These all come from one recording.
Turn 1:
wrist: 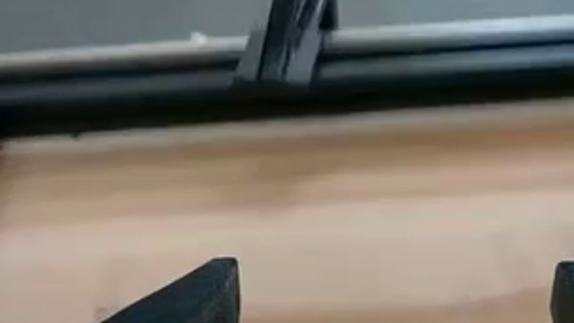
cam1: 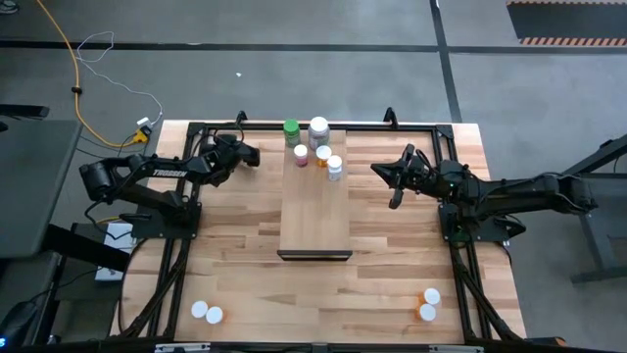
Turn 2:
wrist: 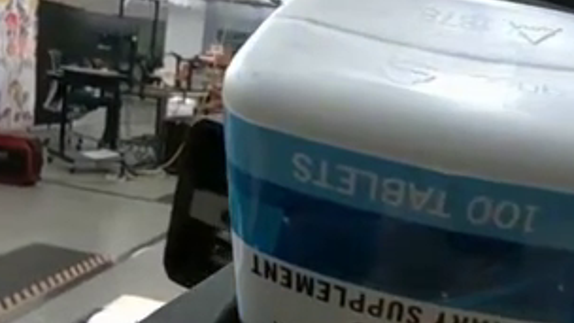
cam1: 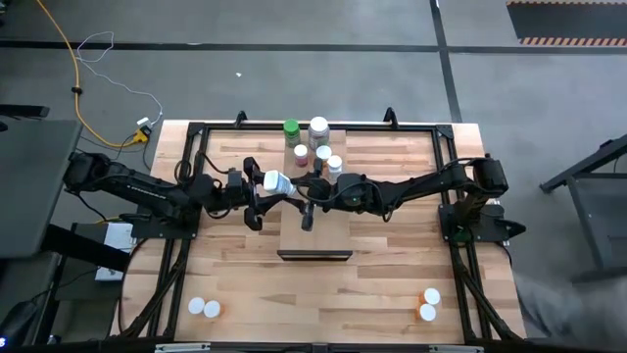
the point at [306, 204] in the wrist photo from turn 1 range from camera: 0.20 metres
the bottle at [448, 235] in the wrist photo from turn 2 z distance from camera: 0.06 metres
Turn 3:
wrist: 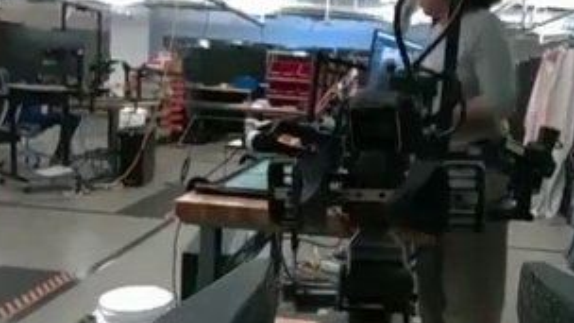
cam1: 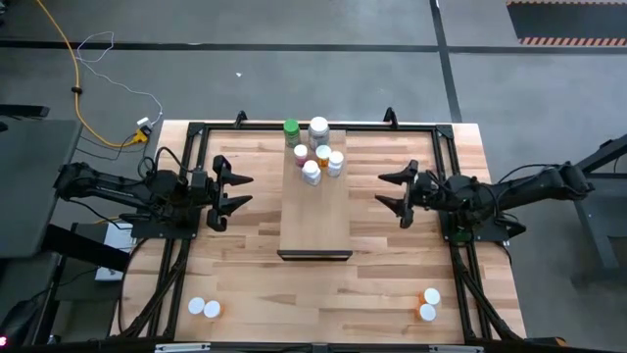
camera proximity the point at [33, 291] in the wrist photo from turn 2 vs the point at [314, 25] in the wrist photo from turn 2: The point at [314, 25] in the wrist photo from turn 2
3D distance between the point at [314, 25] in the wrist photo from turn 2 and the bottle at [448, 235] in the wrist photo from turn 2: 0.03 metres
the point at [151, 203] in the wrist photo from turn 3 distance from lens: 5.12 metres
